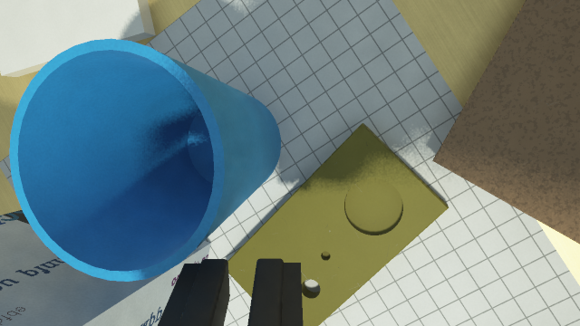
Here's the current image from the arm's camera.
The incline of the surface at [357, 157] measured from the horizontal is 0°.
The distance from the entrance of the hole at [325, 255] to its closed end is 3 mm.
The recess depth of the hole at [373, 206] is 3 mm.
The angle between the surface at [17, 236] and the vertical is 0°.
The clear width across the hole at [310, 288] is 9 mm.
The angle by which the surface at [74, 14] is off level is 0°.
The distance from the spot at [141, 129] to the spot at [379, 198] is 103 mm.
